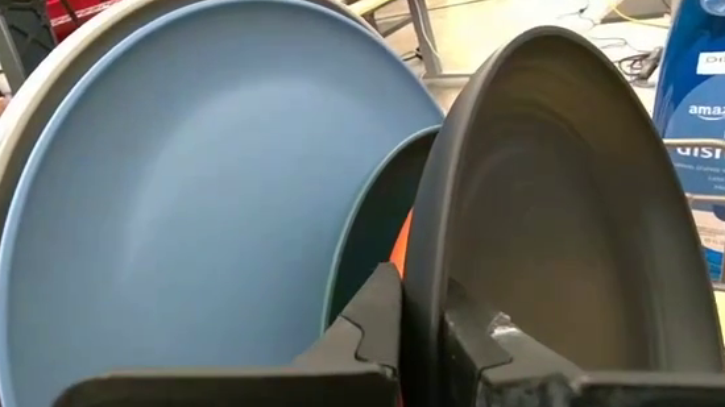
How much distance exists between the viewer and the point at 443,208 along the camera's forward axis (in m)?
0.089

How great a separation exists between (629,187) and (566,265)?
5.0 centimetres

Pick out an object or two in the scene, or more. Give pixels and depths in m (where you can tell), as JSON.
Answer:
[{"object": "orange plate", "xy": [402, 249]}, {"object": "black plate", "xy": [563, 228], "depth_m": 0.173}]

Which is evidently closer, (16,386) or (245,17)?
(16,386)

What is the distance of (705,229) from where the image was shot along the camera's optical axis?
28.2cm

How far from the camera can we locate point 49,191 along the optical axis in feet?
0.492

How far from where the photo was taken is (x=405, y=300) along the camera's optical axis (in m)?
0.085

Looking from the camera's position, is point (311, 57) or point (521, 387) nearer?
point (521, 387)

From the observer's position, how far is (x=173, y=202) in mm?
178

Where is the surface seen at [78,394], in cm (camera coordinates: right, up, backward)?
(-2.3, -1.5, -3.4)

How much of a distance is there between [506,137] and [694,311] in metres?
0.132

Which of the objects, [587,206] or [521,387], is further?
[587,206]

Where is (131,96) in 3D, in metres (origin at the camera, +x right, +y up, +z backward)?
(-0.091, 0.042, -0.168)

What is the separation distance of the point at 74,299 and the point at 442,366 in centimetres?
14.1

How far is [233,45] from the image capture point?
0.645 feet

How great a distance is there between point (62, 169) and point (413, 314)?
141 millimetres

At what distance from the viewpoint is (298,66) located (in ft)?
0.736

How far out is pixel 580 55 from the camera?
150mm
